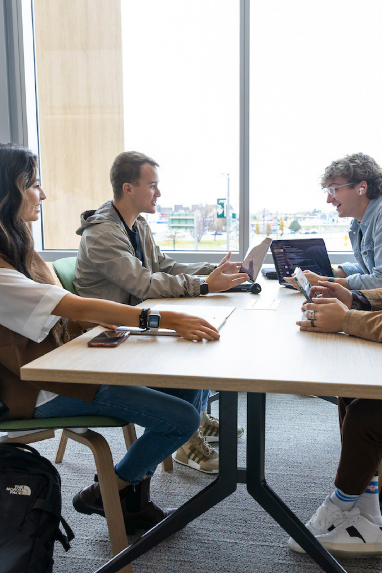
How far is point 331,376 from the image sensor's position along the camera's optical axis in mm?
961

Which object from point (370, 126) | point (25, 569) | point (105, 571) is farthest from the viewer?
point (370, 126)

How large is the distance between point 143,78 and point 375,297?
7.98ft

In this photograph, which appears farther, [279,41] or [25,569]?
[279,41]

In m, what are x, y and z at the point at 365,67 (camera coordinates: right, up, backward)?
(1.12, 1.40, -2.96)

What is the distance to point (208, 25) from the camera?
3.13m

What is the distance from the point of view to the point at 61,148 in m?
3.40

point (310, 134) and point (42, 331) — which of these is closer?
point (42, 331)

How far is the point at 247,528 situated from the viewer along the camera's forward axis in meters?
1.63

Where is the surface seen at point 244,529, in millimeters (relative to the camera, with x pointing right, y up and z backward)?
(189, -852, -1626)

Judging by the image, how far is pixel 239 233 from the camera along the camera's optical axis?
326 cm

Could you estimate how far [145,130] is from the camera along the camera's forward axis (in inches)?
128

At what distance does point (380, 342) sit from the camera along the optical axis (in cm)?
124

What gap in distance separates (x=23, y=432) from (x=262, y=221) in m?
2.29

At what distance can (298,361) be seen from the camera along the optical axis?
106cm

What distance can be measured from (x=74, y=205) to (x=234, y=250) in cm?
123

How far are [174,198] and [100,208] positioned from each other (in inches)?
48.5

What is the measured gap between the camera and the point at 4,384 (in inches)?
50.3

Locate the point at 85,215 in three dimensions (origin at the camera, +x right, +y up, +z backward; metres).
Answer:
(-0.47, 0.32, -2.05)

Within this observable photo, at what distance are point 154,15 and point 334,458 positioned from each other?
9.84ft

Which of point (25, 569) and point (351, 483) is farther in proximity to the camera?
point (351, 483)

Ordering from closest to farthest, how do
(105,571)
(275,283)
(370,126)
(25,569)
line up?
(25,569) < (105,571) < (275,283) < (370,126)

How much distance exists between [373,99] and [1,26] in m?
2.61
